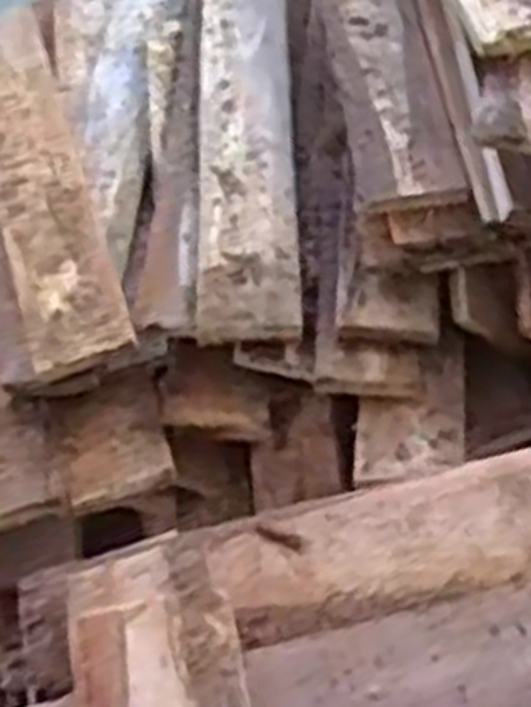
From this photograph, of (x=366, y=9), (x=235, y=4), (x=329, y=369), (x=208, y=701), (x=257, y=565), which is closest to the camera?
(x=208, y=701)

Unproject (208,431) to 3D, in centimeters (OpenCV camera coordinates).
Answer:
(-4.0, 5.4, 90.6)

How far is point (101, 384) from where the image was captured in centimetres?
90.6

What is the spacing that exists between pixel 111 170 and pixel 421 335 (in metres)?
0.313

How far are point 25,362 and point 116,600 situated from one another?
0.314m

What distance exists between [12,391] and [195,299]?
0.482 feet

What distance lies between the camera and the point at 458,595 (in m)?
0.610

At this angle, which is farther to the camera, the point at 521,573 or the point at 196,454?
the point at 196,454

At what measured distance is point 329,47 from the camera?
946 millimetres

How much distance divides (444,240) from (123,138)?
325mm

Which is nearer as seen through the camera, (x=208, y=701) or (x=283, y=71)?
(x=208, y=701)

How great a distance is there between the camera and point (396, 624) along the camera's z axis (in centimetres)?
60.9

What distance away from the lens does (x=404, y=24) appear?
941mm

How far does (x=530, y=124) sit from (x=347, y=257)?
0.532ft

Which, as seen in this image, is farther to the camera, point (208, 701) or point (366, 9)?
point (366, 9)

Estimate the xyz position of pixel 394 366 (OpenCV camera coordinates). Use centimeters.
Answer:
(8.8, 0.8, 85.3)

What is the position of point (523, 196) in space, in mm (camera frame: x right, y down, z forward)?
(171, -104, 811)

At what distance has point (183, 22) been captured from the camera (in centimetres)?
107.4

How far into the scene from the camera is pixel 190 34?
3.464 feet

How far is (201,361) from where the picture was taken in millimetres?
894

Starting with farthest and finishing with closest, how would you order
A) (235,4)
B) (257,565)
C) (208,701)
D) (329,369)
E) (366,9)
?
(235,4) → (366,9) → (329,369) → (257,565) → (208,701)

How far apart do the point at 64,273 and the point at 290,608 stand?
398 mm

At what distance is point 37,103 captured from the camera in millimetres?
1105
